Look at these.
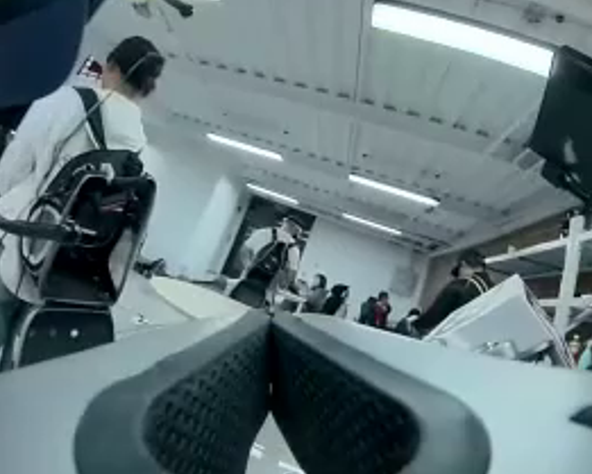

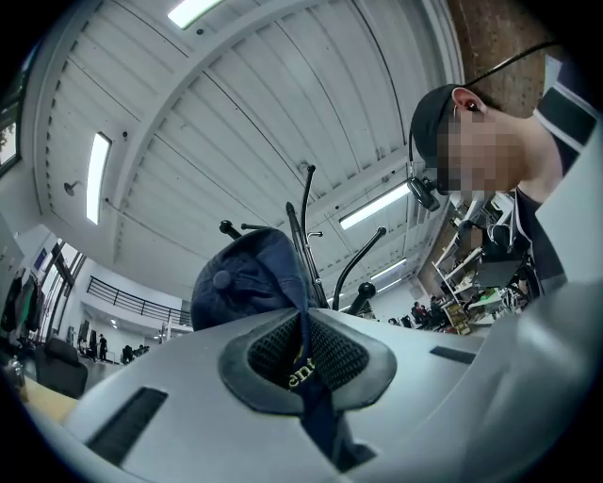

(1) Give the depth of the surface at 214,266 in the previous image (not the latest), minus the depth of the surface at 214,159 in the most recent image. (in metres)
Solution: 4.09
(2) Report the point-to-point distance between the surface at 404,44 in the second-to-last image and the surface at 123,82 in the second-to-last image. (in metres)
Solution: 2.15
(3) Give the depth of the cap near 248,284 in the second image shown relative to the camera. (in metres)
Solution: 0.12
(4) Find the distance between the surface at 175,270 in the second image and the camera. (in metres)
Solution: 2.23
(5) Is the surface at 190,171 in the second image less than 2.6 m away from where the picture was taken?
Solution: Yes.
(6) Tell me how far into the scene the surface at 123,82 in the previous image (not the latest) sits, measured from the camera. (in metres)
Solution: 0.93
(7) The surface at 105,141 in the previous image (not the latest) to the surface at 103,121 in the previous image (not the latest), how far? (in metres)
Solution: 0.06
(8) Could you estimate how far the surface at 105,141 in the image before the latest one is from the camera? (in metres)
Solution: 0.89
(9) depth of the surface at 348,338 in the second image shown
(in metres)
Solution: 0.07
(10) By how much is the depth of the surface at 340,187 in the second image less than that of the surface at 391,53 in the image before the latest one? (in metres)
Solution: 0.63
